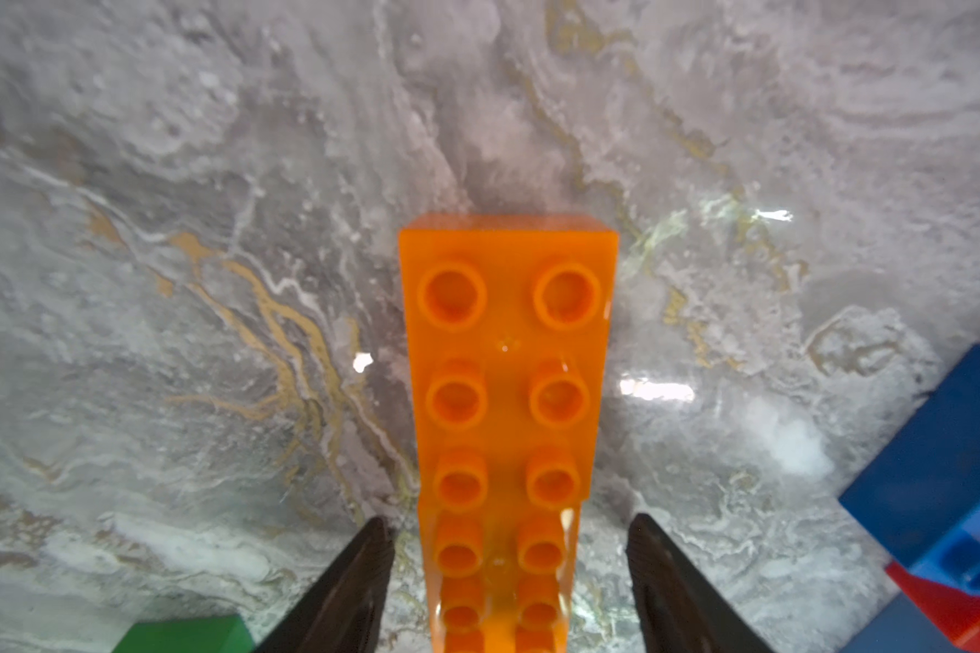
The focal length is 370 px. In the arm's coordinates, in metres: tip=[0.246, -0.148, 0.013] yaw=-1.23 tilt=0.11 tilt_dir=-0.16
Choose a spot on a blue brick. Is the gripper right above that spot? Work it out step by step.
Blue brick: at (944, 497)
Where the gripper would land: (511, 532)
Gap right in the image: about 0.094 m
Gap up in the image: about 0.019 m
Image right, in the arm's axes = (cos(yaw), sin(yaw)) = (cos(-1.23), sin(-1.23)) = (0.334, -0.942)
Image up, in the arm's axes = (-sin(yaw), cos(yaw)) = (0.942, 0.334)
Move = gap right * image right + gap up * image up = 0.094 * (0.334, -0.942) + 0.019 * (0.942, 0.334) = (0.049, -0.082) m
Target = tip + move = (0.246, -0.148) + (0.049, -0.082) = (0.295, -0.230) m
Distance to move = sqrt(0.049^2 + (-0.082)^2) = 0.096 m
Lined up (within 0.02 m)? 0.096 >= 0.02, so no
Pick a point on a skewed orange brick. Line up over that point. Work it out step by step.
Skewed orange brick: at (505, 282)
Where the gripper would land: (511, 532)
Gap right in the image: about -0.002 m
Gap up in the image: about 0.067 m
Image right, in the arm's axes = (cos(yaw), sin(yaw)) = (cos(-1.23), sin(-1.23)) = (0.334, -0.942)
Image up, in the arm's axes = (-sin(yaw), cos(yaw)) = (0.942, 0.334)
Move = gap right * image right + gap up * image up = -0.002 * (0.334, -0.942) + 0.067 * (0.942, 0.334) = (0.062, 0.024) m
Target = tip + move = (0.246, -0.148) + (0.062, 0.024) = (0.308, -0.124) m
Distance to move = sqrt(0.062^2 + 0.024^2) = 0.066 m
Lined up before the move (within 0.02 m)? 0.066 >= 0.02, so no
